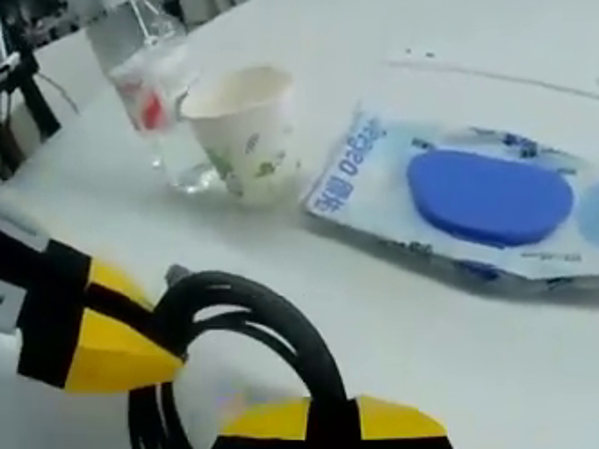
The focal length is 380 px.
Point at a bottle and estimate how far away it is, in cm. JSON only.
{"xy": [141, 44], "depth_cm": 20.4}
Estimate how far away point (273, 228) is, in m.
0.249
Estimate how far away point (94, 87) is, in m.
1.674
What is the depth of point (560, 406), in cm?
13.7
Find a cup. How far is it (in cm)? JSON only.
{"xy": [237, 112], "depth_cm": 20.0}
